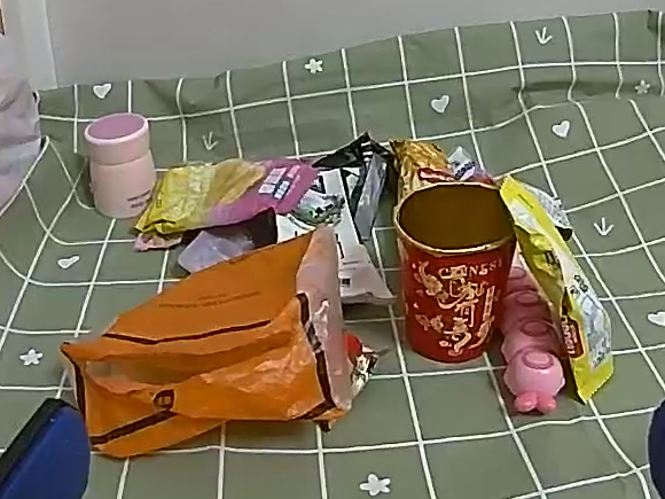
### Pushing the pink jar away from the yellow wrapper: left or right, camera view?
left

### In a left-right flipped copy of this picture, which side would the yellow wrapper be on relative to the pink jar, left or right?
left

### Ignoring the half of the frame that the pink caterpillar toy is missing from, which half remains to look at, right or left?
right

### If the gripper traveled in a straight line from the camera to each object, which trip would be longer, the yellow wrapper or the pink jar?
the pink jar

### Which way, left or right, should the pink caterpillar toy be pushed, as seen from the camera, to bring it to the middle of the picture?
left

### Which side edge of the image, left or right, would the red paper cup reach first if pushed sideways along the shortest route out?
right

